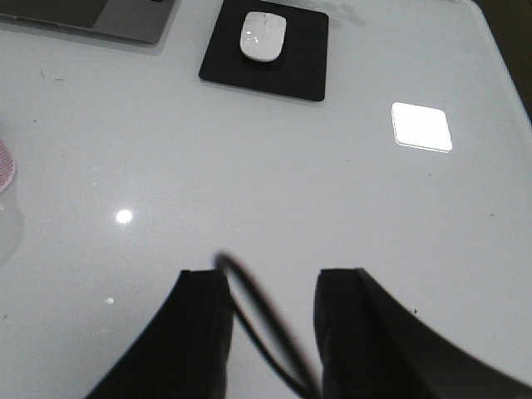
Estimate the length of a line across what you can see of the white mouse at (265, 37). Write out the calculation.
Real span ≈ 5.8 cm
Endpoints: (241, 33), (283, 40)
Span in the image = sqrt((283 - 241)^2 + (40 - 33)^2) = 43 px
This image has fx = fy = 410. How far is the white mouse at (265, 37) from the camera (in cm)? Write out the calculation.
Distance = focal length * real span / span in the image = 410 * 5.8 / 43 = 55.3 cm
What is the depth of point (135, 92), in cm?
49.0
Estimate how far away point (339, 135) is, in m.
0.497
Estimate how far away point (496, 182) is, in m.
0.487
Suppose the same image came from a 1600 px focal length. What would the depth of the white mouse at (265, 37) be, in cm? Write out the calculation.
Distance = focal length * real span / span in the image = 1600 * 5.8 / 43 = 215.8 cm
